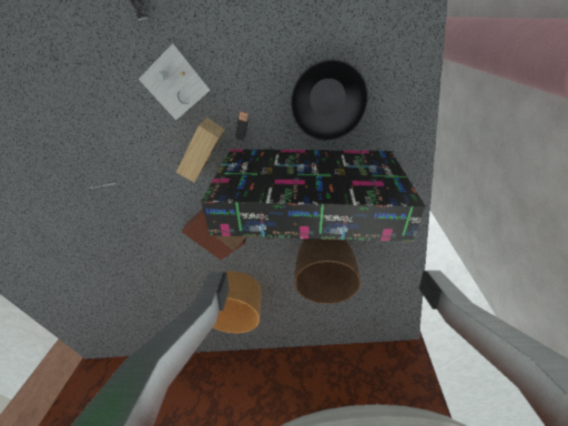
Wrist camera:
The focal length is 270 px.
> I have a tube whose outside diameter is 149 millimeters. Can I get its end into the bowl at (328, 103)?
no
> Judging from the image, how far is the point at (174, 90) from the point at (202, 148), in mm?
87
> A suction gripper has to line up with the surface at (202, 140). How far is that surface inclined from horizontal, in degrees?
0
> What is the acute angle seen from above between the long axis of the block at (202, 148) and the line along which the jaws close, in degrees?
55
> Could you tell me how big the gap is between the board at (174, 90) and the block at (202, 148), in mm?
24
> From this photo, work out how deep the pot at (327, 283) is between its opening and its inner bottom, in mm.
94
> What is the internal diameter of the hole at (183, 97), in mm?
19
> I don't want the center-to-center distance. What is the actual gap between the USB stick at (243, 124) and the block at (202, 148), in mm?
18
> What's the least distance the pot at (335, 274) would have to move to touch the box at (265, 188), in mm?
98
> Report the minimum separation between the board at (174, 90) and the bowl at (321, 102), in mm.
117
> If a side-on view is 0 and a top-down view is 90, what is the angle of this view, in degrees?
54
